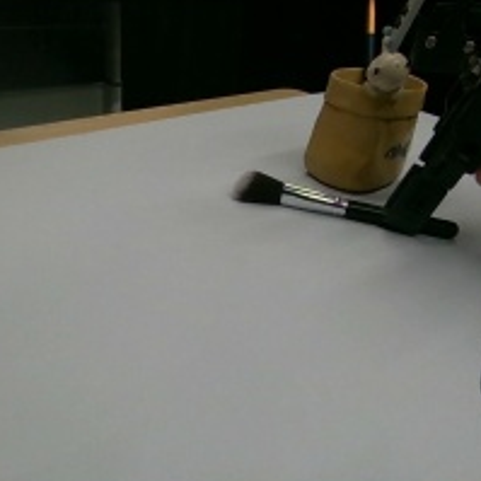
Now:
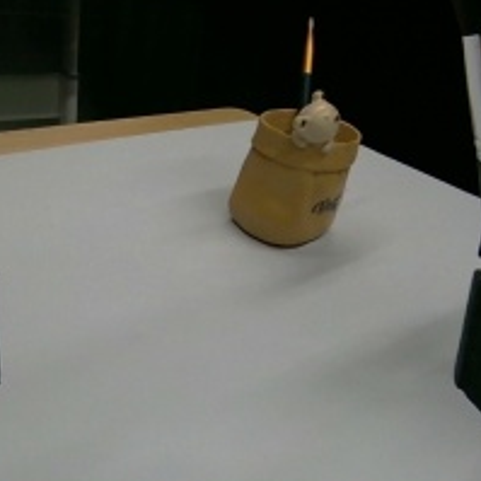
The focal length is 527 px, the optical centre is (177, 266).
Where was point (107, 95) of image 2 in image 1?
[149, 99]
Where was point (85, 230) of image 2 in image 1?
[178, 187]
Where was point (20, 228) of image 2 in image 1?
[121, 187]
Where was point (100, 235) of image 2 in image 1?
[192, 190]
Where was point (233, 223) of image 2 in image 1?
[308, 176]
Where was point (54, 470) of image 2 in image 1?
[196, 355]
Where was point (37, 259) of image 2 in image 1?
[142, 210]
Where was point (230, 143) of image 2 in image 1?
[292, 115]
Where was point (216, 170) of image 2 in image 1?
[283, 137]
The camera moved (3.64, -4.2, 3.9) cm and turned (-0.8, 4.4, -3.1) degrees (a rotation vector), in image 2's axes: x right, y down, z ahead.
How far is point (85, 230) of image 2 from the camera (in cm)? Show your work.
Match in image 1: (178, 187)
Lens distortion: small
Without the rotation = (178, 187) rotated by (0.8, -4.4, 3.1) degrees = (142, 178)
Shift in x = 142 - 85 = 57 px
Pixels from centre = 142 - 177 = -35 px
Depth = (focal length * move right - pixels from centre * move ahead) / shift = (527 * 3.64 - (-35) * 3.9) / 57 = (1918.28 - (-136.5)) / 57 = 2054.78 / 57 = 36.0 cm
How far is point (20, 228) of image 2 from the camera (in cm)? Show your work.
Match in image 1: (121, 187)
Lens distortion: small
Without the rotation = (121, 187) rotated by (0.8, -4.4, 3.1) degrees = (84, 174)
Shift in x = 84 - 20 = 64 px
Pixels from centre = 84 - 177 = -93 px
Depth = (focal length * move right - pixels from centre * move ahead) / shift = (527 * 3.64 - (-93) * 3.9) / 64 = (1918.28 - (-362.7)) / 64 = 2280.98 / 64 = 35.6 cm
